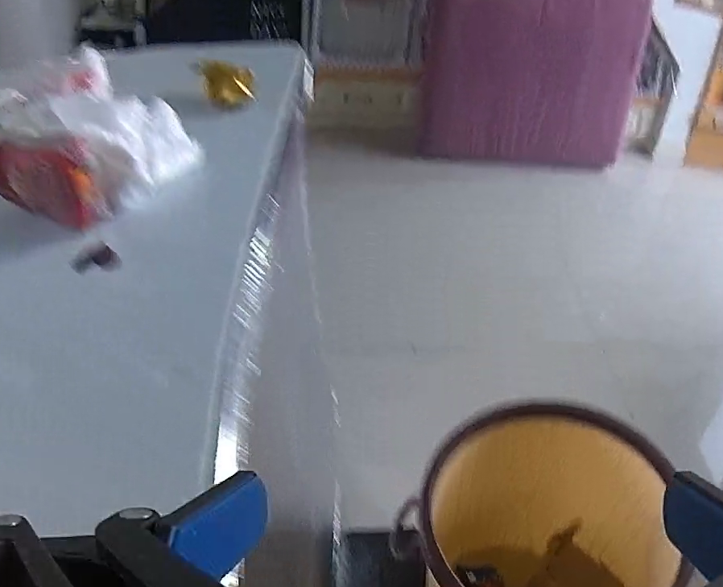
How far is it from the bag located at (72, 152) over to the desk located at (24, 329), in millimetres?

Around 103 mm, point to point.

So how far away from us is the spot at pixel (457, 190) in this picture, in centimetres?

Approximately 187.4 cm.

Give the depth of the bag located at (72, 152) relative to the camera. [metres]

I'd estimate 0.303 m.

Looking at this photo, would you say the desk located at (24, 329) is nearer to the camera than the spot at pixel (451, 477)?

yep

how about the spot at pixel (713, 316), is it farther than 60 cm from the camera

yep

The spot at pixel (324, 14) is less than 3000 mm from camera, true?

yep

